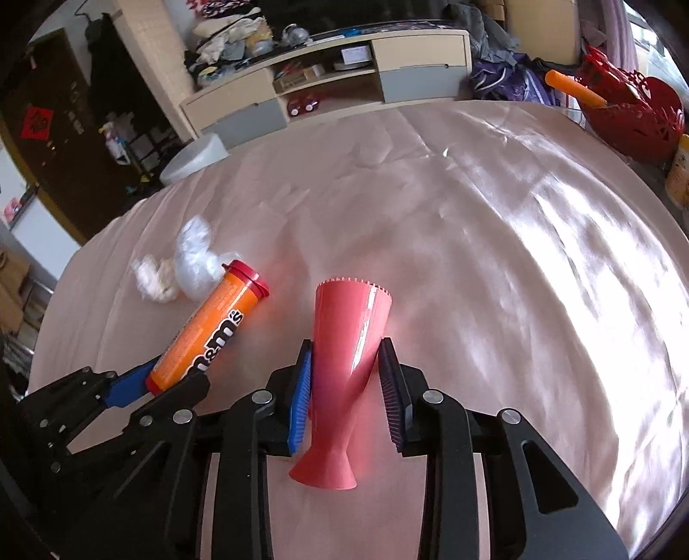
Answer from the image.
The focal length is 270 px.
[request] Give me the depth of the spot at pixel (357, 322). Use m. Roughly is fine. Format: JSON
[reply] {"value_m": 0.11}
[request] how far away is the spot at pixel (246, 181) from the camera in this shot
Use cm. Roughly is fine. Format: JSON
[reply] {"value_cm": 26}
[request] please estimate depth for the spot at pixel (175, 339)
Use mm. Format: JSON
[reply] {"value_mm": 129}
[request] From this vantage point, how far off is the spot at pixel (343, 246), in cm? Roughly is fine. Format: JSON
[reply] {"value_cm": 17}
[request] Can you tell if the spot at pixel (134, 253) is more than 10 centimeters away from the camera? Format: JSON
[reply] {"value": true}
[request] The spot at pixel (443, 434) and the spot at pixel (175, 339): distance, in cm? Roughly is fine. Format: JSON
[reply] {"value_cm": 14}
